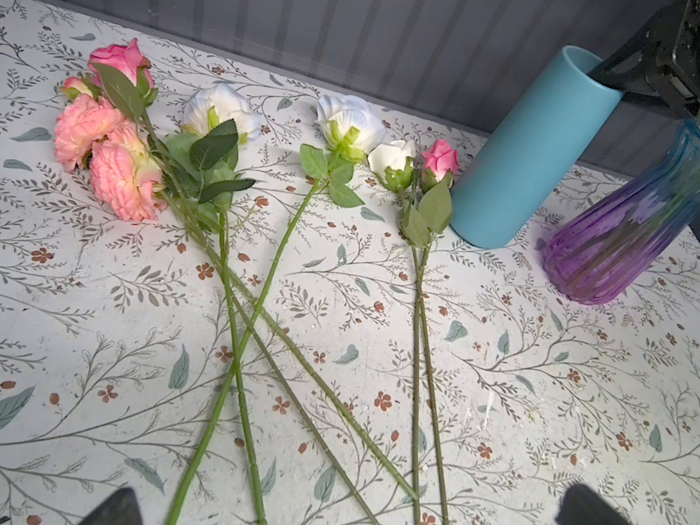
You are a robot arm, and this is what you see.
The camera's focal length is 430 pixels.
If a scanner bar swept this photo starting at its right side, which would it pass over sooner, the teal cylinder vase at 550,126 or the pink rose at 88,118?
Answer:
the teal cylinder vase
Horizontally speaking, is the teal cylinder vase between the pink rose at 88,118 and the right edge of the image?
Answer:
yes
